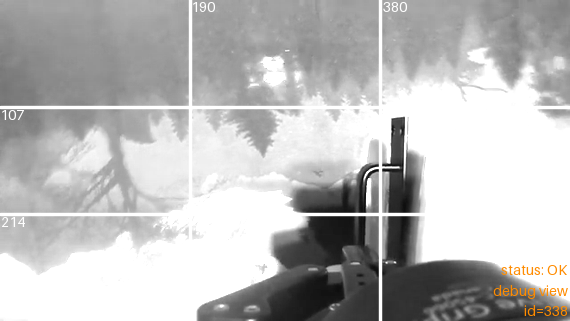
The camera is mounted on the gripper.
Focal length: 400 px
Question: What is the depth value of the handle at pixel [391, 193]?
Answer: 29.7 cm

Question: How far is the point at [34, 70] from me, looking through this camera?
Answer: 42.9 cm

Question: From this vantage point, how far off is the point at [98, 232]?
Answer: 45.1 cm

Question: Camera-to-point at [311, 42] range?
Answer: 42.9 cm

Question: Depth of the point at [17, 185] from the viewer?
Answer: 44.4 cm

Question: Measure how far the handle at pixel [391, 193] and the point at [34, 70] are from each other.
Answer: 38.9 cm

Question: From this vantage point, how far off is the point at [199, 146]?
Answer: 44.2 cm

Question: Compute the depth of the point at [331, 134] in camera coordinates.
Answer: 44.2 cm

